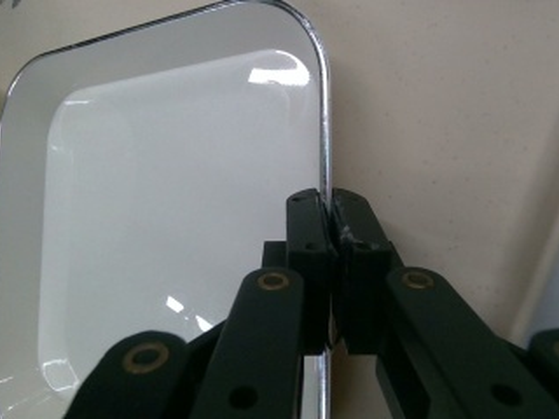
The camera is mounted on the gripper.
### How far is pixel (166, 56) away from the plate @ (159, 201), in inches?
approximately 2.1 in

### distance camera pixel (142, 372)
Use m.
approximately 0.055 m

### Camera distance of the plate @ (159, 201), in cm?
approximately 14.7 cm

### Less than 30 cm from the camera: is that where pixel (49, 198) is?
yes

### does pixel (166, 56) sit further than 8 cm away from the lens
yes

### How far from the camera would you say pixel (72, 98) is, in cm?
approximately 17.9 cm

